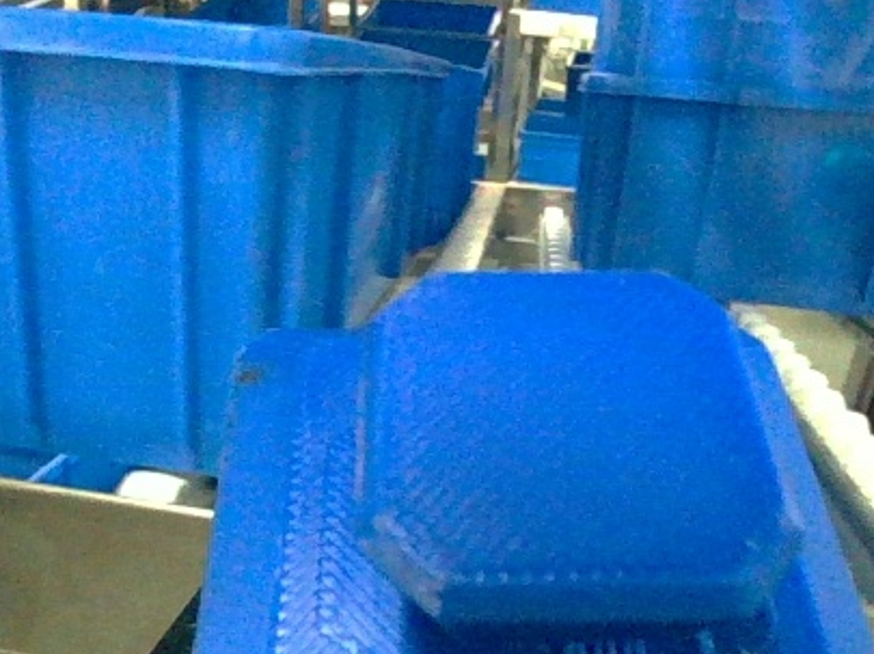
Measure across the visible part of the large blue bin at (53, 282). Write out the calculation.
Physical size ≈ 16.7 cm
Endpoints: (41, 449), (75, 14)
Size in pixels = √((75 - 41)² + (449 - 14)²) = 436 px
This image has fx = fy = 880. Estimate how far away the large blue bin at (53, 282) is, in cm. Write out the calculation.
Distance = focal length · physical size / size in pixels = 880 · 16.7 / 436 = 33.7 cm
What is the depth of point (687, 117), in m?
0.675
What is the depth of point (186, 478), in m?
0.343
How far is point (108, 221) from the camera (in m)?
0.312
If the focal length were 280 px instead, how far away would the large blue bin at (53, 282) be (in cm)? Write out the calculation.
Distance = focal length · physical size / size in pixels = 280 · 16.7 / 436 = 10.7 cm
